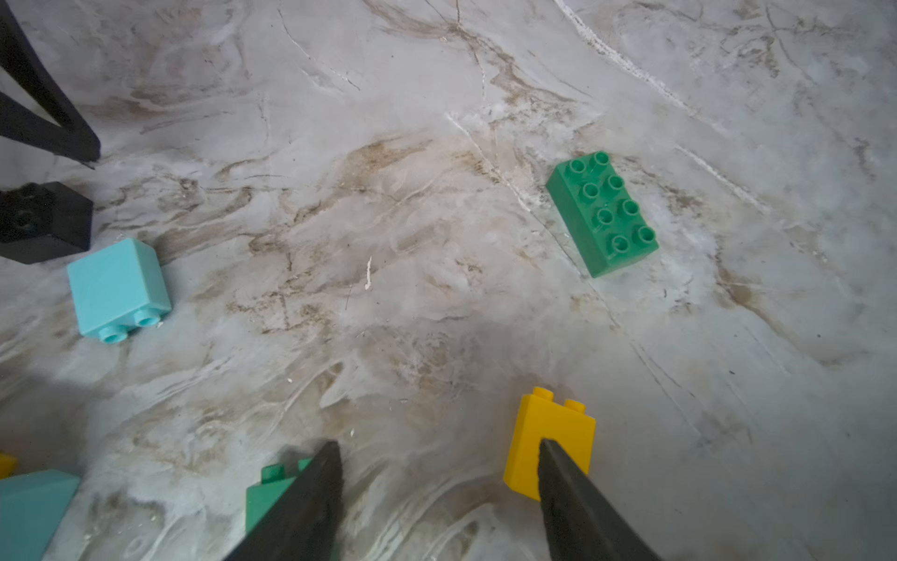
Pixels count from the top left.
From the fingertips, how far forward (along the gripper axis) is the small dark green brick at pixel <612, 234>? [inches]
4.0 in.
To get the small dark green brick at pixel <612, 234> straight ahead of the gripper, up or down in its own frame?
Up.
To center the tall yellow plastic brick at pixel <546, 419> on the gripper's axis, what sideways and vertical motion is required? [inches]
1.9 in right / 1.2 in down.
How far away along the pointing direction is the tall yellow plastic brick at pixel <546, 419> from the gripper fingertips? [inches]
1.6 in.
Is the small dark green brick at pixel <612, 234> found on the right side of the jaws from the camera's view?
Yes.
